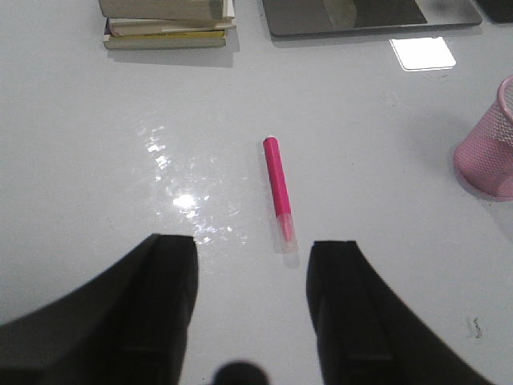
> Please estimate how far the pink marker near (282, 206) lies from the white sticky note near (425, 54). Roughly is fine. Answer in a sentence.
From the pink marker near (282, 206) to the white sticky note near (425, 54) it is 12 inches.
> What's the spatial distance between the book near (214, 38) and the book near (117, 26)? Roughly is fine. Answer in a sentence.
From the book near (214, 38) to the book near (117, 26) it is 5 inches.
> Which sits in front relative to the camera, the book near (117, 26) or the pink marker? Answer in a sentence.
Comparing the book near (117, 26) and the pink marker, the smaller distance from the camera belongs to the pink marker.
